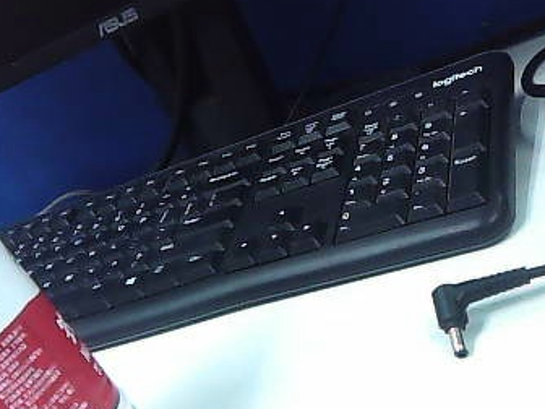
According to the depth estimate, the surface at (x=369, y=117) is 43.1 cm from the camera.
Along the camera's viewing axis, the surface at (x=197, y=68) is 50.0 cm out.
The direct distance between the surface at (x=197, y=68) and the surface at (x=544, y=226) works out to 27.1 cm.
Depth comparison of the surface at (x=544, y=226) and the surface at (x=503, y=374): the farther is the surface at (x=544, y=226).
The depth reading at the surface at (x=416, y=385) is 26.8 cm.
